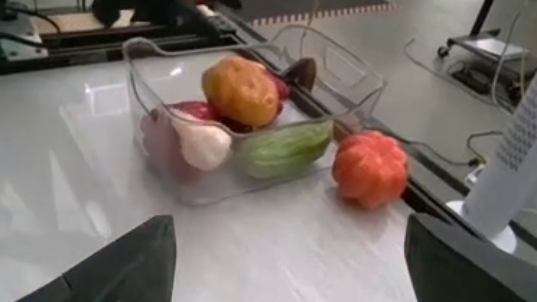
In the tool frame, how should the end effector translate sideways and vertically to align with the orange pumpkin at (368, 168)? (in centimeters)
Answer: right 11.1, down 11.9
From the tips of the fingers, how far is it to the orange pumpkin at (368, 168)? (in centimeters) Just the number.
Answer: 37.8
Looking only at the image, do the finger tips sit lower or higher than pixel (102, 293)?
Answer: higher
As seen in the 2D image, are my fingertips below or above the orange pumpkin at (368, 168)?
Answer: below
